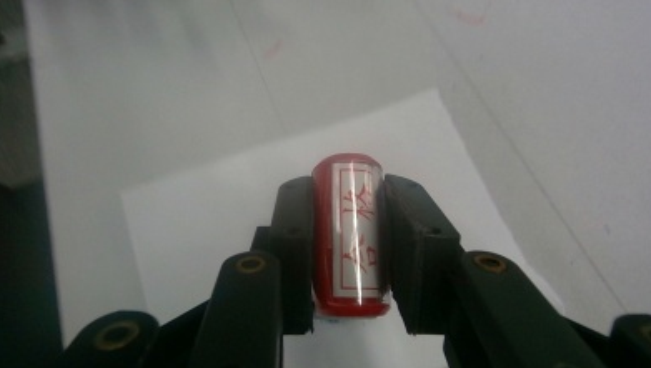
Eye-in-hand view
Where along the depth axis is the red stamp at (348, 235), counting from the camera? A rough figure will do. Tell me briefly.
Answer: That's 88 mm.
Give me the depth of point (70, 139). A rough figure will do. Tell me briefly.
Answer: It's roughly 162 mm from the lens.
distance camera point (240, 109)
A rough figure will do. Tell me briefly.
Answer: 169 mm or so.
Is point (590, 47) or is point (140, 365) the farther one from the camera? Tell me briefly.
Answer: Point (590, 47), I'd say.
How much distance separates the camera from point (601, 117)? A rough figure will do. Tell me briefly.
Answer: 168 mm or so.
